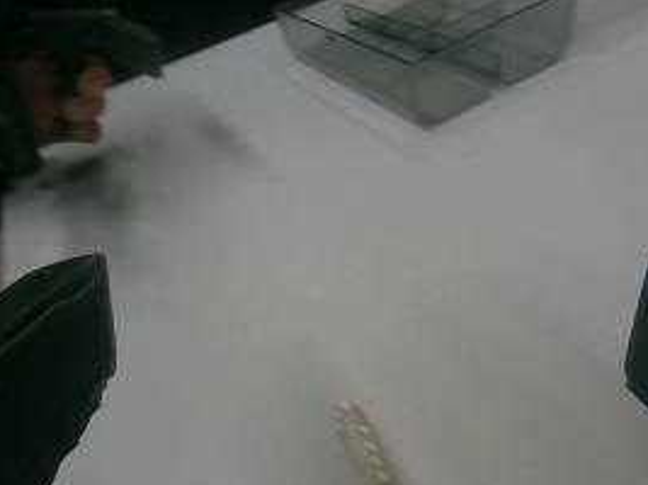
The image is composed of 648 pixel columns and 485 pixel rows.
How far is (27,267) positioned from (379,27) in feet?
0.986

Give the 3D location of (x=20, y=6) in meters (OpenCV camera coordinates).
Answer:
(-0.168, -0.131, 0.287)

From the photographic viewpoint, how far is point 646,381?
85 millimetres

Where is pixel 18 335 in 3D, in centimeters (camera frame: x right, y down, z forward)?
(-3.8, 1.1, 6.4)

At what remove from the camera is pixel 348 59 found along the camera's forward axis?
0.348 metres

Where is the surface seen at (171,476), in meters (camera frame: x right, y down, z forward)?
(-0.055, 0.085, 0.189)

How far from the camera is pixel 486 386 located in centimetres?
18.8

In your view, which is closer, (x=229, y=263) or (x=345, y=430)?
(x=345, y=430)

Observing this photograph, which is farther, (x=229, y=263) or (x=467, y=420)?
(x=229, y=263)

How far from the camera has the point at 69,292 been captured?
7.5 centimetres

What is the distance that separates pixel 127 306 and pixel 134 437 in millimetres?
76

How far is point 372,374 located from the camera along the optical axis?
20.2cm

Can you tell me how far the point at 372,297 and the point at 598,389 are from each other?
92 millimetres

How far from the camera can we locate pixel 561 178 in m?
0.260

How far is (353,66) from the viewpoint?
0.350 metres

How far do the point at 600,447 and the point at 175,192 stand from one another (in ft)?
0.851

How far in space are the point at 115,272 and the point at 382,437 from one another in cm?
17.4

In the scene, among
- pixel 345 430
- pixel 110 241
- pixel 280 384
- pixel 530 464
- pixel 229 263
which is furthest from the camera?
pixel 110 241

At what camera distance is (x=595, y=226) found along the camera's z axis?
232 millimetres

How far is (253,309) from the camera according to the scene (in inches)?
9.46

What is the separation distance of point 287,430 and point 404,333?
0.059 m

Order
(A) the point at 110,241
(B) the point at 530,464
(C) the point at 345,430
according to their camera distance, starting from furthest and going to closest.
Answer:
(A) the point at 110,241 → (C) the point at 345,430 → (B) the point at 530,464

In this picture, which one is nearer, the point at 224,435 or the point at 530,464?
the point at 530,464
